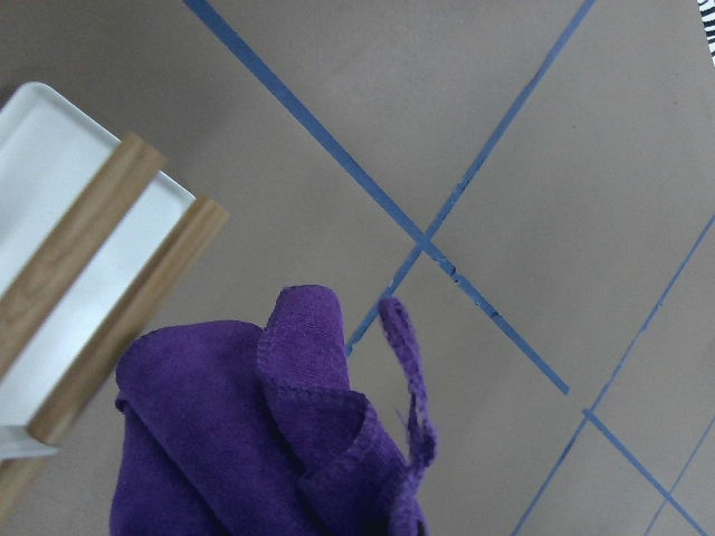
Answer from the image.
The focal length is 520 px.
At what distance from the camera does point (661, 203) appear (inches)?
About 24.6 inches.
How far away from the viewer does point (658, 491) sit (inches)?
The camera is 34.9 inches from point (658, 491).
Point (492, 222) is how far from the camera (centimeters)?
It's about 47.4 centimeters away.
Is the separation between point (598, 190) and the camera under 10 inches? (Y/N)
N
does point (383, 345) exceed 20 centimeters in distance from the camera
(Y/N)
Y
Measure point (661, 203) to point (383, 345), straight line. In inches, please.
Around 16.4 inches, point to point.
